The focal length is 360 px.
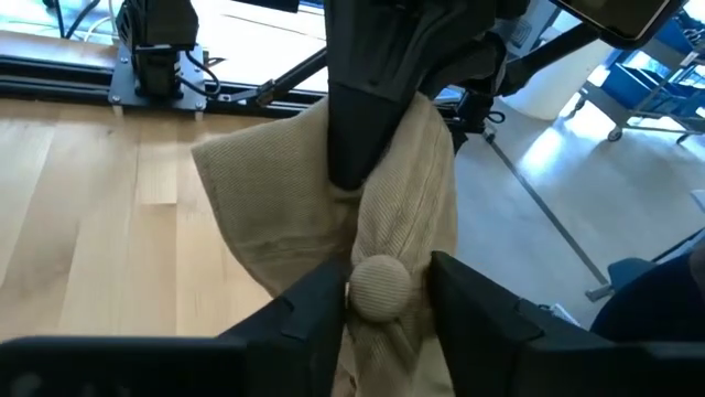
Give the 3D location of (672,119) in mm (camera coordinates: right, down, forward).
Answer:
(3022, -787, 3365)

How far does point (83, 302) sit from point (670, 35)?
422.9 centimetres

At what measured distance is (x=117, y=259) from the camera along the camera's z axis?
0.374 metres

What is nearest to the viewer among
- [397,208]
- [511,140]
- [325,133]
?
[397,208]

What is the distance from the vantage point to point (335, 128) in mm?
133

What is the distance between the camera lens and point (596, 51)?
281.9 cm

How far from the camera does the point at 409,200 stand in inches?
4.40

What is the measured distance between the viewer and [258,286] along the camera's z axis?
1.325 ft

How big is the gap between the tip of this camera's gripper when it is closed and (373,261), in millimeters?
12

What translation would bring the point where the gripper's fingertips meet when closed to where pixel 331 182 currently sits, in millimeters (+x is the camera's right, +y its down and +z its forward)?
(-19, -26, 25)

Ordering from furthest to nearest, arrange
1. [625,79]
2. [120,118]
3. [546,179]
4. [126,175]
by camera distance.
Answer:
1. [625,79]
2. [546,179]
3. [120,118]
4. [126,175]

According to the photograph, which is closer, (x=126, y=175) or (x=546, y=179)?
(x=126, y=175)

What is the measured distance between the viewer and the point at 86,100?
50.7 centimetres

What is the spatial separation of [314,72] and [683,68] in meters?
3.714

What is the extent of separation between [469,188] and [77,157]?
2.044m

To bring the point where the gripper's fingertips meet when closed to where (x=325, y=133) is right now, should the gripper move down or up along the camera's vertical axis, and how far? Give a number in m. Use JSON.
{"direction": "up", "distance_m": 0.044}

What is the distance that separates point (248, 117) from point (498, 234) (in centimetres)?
169.7

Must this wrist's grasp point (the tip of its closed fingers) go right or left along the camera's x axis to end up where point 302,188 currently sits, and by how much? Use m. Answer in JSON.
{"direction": "left", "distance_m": 0.029}

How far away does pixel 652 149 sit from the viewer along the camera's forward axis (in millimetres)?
3654

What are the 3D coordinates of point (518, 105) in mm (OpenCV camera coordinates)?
(1500, -893, 3273)

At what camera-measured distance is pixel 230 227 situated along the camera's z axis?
130 mm

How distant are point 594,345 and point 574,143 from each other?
12.095ft

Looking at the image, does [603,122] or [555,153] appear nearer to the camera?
[555,153]

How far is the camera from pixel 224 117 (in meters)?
0.586

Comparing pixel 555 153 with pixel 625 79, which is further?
pixel 625 79

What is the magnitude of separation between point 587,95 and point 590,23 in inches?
159.12

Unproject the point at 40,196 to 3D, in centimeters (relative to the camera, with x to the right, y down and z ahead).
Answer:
(-35.3, -0.6, 39.5)
